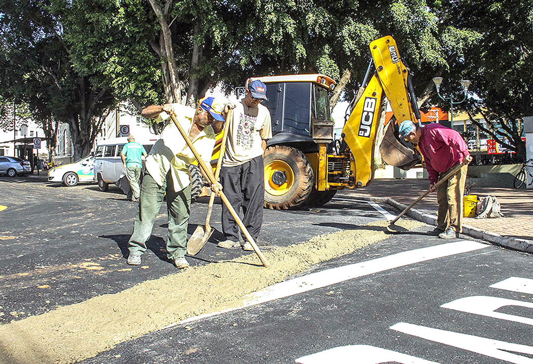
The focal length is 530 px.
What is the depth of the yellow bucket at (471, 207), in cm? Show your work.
Endpoints: (470, 194), (470, 217)
Real span ≈ 40.9 cm
Span in pixels = 217 - 194 = 23 px
Depth = focal length * real span / span in pixels = 530 * 40.9 / 23 = 942.5 cm
